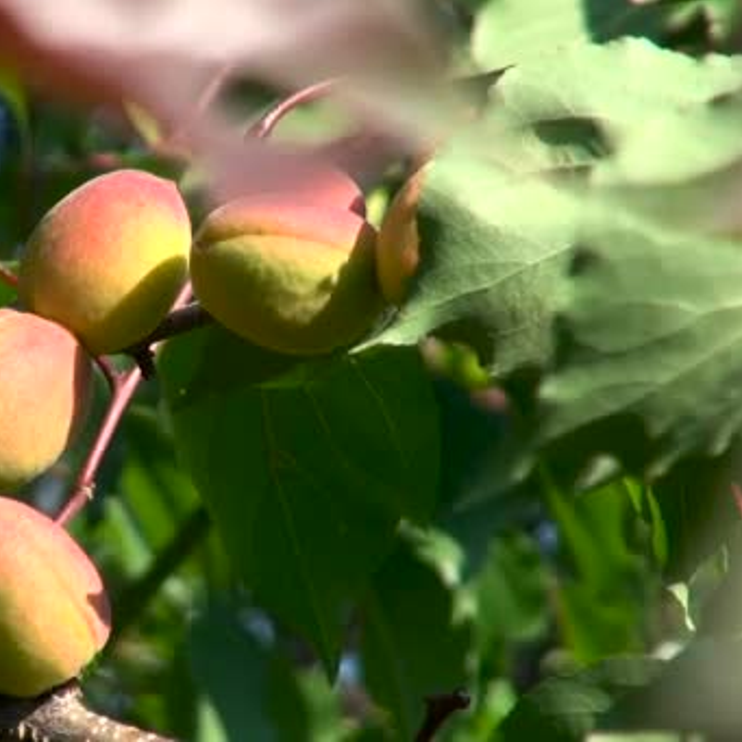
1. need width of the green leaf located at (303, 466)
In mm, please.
roughly 68 mm
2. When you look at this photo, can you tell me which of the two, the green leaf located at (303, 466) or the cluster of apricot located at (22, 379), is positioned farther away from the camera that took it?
the green leaf
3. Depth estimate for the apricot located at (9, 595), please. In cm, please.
roughly 62.1 cm
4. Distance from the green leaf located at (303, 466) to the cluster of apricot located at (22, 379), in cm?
roughly 11.9 cm
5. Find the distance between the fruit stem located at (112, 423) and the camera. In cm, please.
roughly 69.5 cm
